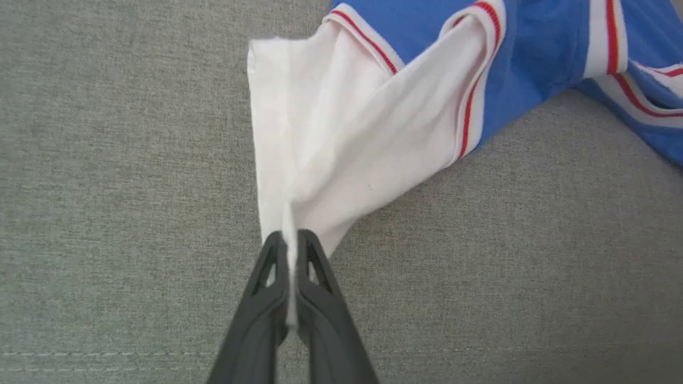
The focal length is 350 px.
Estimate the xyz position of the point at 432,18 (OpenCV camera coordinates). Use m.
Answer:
(0.053, -0.101, 0.212)

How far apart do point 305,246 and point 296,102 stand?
0.263 feet

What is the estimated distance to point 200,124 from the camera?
0.155 metres

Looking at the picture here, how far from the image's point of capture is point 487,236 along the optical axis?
187 mm

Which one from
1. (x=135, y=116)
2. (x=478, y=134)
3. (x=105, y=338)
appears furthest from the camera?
(x=478, y=134)

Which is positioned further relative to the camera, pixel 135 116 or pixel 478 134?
pixel 478 134

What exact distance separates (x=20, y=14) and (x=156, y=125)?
0.277ft

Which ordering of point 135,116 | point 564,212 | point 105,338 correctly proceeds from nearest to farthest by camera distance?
point 105,338, point 135,116, point 564,212

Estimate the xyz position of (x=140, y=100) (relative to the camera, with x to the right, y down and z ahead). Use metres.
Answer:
(-0.091, -0.042, 0.150)

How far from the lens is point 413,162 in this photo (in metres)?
0.154

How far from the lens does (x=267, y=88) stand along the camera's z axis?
0.152 meters

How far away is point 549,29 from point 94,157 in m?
0.218

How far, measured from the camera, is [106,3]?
0.523 ft

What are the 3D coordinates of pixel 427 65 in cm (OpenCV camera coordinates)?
(3.1, -4.7, 13.4)

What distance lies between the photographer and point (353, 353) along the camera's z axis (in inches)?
2.54

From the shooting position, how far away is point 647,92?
0.222 m

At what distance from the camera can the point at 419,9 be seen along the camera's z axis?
21.1cm

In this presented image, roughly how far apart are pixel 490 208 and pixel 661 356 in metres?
0.144

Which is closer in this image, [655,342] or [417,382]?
[417,382]

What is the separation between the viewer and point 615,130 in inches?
9.60

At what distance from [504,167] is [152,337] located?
0.649 ft

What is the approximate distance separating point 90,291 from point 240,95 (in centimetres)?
10.9

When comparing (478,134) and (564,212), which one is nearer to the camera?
(478,134)
